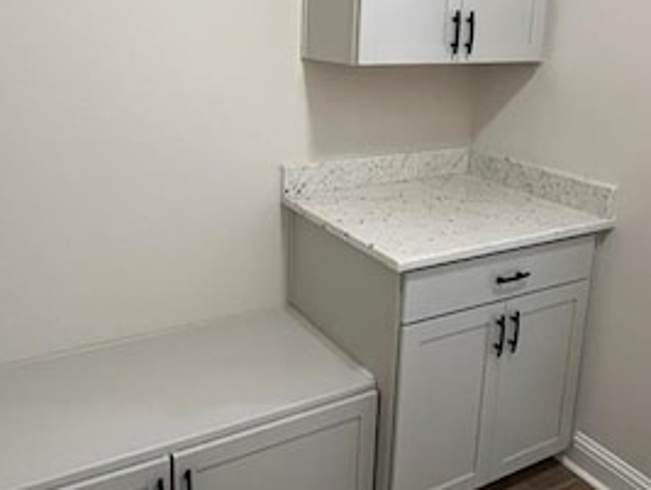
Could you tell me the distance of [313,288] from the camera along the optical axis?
2115 millimetres

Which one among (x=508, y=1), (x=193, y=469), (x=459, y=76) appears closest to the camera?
(x=193, y=469)

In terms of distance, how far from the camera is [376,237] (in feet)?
5.87

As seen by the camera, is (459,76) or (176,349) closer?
(176,349)

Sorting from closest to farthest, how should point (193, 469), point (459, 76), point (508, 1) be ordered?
point (193, 469) < point (508, 1) < point (459, 76)

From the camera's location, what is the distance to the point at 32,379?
1787 millimetres

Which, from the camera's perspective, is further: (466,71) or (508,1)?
(466,71)

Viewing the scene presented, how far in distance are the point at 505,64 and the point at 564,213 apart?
58 cm

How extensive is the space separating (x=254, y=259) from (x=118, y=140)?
639 mm

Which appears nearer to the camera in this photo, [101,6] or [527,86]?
[101,6]

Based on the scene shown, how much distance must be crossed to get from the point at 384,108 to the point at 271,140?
465 mm

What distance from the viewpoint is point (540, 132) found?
2.18 metres

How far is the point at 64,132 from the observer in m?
1.68

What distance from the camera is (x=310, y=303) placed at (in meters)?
2.14

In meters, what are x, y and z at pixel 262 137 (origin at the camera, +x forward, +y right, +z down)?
(2.01, -0.22, -0.37)

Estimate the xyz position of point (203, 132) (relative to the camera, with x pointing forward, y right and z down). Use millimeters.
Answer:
(1899, -393, -368)

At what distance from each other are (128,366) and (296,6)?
1.24 m

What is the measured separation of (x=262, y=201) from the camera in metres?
2.09

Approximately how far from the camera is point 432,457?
1.95 m

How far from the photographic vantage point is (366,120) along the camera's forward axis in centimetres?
221

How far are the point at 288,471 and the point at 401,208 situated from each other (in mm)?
855

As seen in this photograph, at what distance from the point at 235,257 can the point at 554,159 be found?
3.75ft

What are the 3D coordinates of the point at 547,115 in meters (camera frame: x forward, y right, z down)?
(2.14, 0.76, -0.47)
